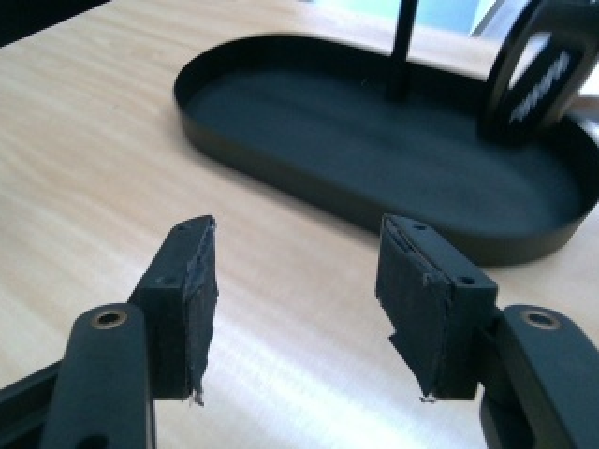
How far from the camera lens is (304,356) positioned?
19.7 cm

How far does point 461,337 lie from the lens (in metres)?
0.075

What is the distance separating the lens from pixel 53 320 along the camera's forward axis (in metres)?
0.205

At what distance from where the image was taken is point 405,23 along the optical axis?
0.964ft

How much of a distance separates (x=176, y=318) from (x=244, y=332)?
140 millimetres

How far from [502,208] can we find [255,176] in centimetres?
15.7

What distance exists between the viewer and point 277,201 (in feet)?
0.873

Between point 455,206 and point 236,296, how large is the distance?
0.482 ft

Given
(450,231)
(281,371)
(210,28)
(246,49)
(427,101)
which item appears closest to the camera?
(281,371)

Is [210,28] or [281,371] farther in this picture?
[210,28]

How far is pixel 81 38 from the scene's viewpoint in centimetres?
43.3

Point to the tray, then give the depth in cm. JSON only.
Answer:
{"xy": [352, 201], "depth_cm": 23.7}

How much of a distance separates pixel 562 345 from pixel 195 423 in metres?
0.156

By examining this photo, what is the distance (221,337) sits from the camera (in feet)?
0.663

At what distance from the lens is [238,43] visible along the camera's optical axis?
1.169ft

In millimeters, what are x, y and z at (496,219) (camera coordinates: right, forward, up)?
(118, 255, 3)

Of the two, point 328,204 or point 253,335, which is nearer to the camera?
point 253,335

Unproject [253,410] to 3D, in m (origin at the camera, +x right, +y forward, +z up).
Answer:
(-0.021, 0.179, -0.083)
